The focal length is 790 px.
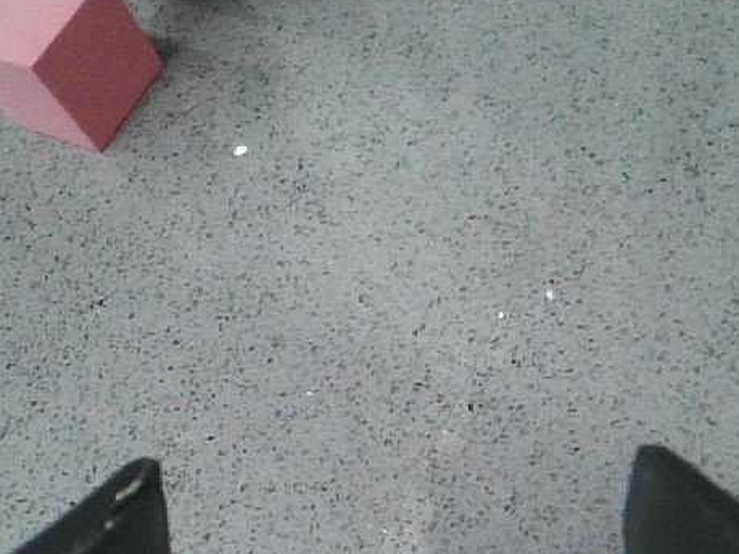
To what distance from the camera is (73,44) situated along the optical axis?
0.369 m

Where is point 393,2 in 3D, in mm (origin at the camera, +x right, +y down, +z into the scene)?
(12, -140, 409)

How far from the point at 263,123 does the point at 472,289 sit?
5.52 inches

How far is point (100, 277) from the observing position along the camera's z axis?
1.193 feet

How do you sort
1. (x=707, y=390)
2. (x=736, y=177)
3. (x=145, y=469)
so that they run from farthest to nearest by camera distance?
(x=736, y=177), (x=707, y=390), (x=145, y=469)

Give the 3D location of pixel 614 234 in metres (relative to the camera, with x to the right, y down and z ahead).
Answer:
(0.099, -0.017, 0.318)

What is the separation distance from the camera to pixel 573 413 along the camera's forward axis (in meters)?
0.287

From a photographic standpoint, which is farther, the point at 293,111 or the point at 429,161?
the point at 293,111

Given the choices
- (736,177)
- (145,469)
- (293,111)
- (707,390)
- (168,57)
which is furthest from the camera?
(168,57)

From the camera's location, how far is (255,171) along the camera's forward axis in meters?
0.375

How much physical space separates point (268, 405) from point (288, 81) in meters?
0.170

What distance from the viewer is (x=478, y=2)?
1.300 ft

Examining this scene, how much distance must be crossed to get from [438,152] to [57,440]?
0.664ft

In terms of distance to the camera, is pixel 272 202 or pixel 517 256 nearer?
pixel 517 256

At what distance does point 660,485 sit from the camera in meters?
0.101

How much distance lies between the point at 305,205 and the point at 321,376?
3.32 inches

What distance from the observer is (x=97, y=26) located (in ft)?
1.236

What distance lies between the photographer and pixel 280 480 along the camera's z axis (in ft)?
0.979

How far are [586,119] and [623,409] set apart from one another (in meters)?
0.134

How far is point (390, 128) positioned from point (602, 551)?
0.674 feet

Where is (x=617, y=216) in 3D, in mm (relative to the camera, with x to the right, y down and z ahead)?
(101, -25, 322)

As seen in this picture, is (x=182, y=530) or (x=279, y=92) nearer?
(x=182, y=530)

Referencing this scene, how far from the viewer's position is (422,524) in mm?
279
